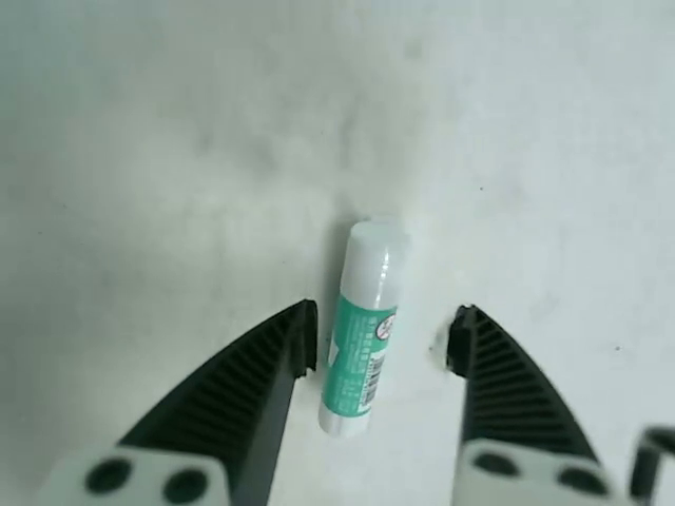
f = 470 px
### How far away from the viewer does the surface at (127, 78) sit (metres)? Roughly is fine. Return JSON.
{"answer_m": 0.15}

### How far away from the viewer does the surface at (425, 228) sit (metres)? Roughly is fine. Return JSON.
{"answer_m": 0.17}

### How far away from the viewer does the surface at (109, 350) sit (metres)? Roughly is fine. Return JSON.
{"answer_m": 0.20}

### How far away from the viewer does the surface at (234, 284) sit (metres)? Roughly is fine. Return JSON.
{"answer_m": 0.18}

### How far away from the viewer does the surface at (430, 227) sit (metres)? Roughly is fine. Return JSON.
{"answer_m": 0.17}

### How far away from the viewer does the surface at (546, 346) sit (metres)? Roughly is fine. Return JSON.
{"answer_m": 0.19}

